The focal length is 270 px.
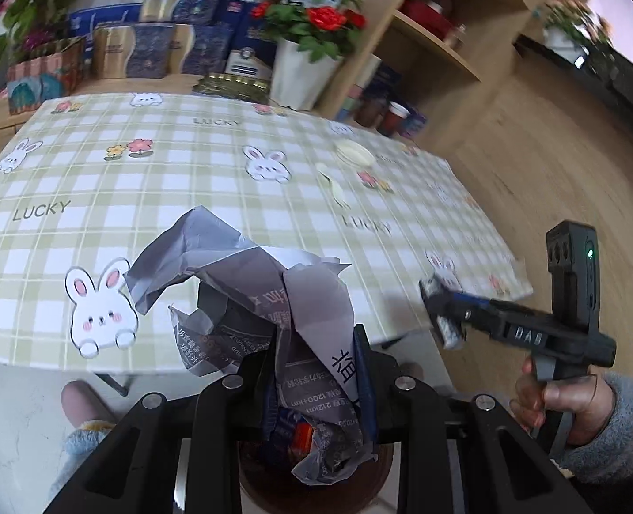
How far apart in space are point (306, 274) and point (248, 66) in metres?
0.887

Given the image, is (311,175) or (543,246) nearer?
(311,175)

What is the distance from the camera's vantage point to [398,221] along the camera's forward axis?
1.521 feet

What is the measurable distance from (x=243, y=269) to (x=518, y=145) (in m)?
0.979

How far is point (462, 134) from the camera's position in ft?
2.702

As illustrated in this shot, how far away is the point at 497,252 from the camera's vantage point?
606mm

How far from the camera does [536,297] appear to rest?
0.643 metres

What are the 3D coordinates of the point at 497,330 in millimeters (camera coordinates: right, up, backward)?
(127, -51, -155)

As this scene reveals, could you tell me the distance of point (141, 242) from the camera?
24.2 cm

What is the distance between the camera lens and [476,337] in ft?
2.728

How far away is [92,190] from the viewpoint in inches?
9.71

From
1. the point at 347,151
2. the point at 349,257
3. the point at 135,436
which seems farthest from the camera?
the point at 347,151

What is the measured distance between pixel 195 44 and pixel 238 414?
865mm

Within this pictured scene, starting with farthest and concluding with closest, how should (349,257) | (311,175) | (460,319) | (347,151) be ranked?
(347,151) > (311,175) > (349,257) > (460,319)

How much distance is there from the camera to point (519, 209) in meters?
0.692

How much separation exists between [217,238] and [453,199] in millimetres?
721

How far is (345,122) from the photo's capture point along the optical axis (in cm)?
75.6

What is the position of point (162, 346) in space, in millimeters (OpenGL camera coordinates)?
(-131, -75, -196)

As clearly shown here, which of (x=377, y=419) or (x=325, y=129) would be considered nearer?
(x=377, y=419)

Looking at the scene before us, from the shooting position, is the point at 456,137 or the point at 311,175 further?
the point at 456,137

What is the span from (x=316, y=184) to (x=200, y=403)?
39.6 cm

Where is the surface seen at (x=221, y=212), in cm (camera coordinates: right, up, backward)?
(-11.4, 5.4, -31.2)

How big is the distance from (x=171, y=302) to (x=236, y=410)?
7.46 inches
